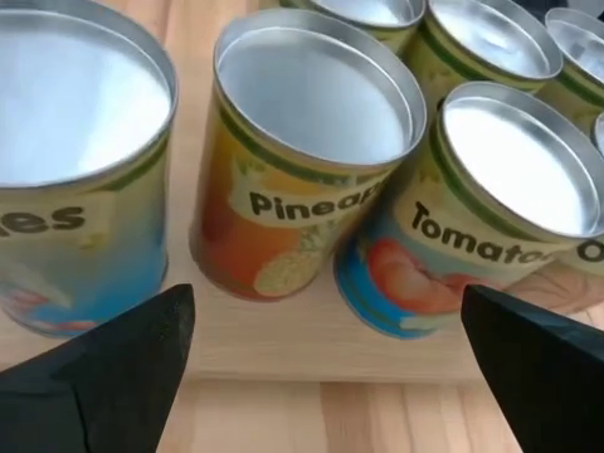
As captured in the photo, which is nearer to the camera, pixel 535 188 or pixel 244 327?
pixel 535 188

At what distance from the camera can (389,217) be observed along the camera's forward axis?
15.6cm

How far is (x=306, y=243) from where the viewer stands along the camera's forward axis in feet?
0.46

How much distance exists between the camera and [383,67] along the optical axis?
0.446ft

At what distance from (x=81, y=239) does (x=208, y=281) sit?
0.278ft

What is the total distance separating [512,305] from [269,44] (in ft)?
0.33

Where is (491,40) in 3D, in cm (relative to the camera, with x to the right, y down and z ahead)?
(8.3, -8.1, 17.9)

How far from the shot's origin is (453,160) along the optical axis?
0.410 ft

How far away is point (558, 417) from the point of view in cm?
7.5

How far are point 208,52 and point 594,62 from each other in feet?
0.86

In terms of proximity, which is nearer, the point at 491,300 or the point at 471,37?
the point at 491,300

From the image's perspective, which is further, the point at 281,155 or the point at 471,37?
the point at 471,37

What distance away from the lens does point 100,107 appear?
0.313 ft

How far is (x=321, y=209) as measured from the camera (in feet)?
0.40

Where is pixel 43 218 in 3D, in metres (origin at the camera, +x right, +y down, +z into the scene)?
(-0.056, -0.002, 0.087)

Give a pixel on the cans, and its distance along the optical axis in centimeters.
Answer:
[312, 164], 10.5 centimeters

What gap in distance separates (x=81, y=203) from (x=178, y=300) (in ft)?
0.10

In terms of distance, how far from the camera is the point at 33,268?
0.338 feet
